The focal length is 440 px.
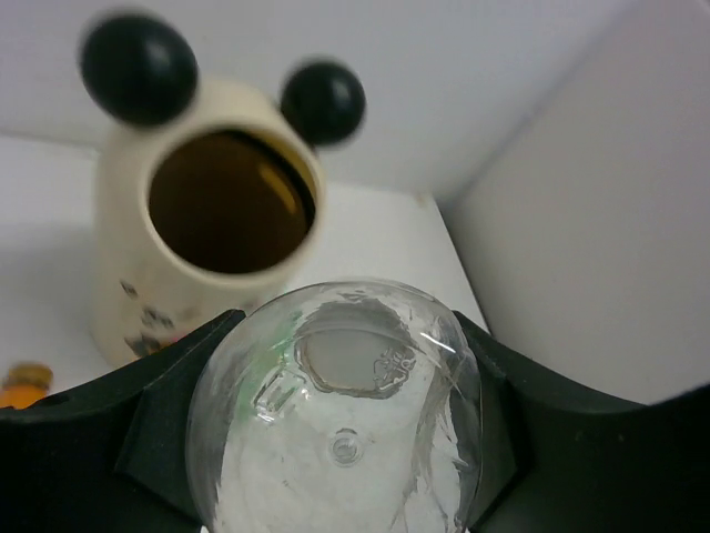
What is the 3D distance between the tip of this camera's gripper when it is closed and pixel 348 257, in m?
0.630

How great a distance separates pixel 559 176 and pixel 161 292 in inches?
28.21

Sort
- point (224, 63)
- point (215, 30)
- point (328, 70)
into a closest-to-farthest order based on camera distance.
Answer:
point (328, 70) → point (215, 30) → point (224, 63)

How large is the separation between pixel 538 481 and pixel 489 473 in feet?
0.096

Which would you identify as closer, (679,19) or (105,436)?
(105,436)

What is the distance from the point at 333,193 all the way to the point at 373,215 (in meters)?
0.091

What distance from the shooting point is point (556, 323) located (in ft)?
2.586

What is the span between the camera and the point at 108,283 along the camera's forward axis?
389mm

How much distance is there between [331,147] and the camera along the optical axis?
0.375m

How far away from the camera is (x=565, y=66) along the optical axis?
2.495ft

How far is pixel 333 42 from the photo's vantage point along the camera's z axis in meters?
0.611

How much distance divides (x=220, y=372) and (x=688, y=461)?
103 mm

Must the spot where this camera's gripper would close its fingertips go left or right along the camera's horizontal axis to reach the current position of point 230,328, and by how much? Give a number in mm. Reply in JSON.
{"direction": "left", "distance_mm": 33}

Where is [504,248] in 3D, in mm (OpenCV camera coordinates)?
(304, -51, 901)

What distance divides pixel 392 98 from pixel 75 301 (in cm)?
55.7

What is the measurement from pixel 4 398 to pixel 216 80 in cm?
35.3

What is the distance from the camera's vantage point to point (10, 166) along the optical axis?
1.890 feet

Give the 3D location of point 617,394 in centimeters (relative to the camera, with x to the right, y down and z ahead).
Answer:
(41.7, 19.6, 68.9)

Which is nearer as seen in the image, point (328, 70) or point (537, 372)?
point (537, 372)

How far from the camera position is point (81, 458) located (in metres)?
0.064

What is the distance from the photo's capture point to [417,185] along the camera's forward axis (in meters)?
0.961

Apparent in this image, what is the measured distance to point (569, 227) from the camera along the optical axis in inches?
30.47

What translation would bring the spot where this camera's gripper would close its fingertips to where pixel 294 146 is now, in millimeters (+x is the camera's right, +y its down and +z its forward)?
(-47, -121, 209)

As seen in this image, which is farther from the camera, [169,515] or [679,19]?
[679,19]

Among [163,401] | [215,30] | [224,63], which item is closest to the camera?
[163,401]

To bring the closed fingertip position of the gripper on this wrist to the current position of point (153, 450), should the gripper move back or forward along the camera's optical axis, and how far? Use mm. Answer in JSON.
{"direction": "back", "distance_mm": 64}

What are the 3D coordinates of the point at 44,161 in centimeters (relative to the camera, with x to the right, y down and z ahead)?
(-44.0, -15.6, 60.2)
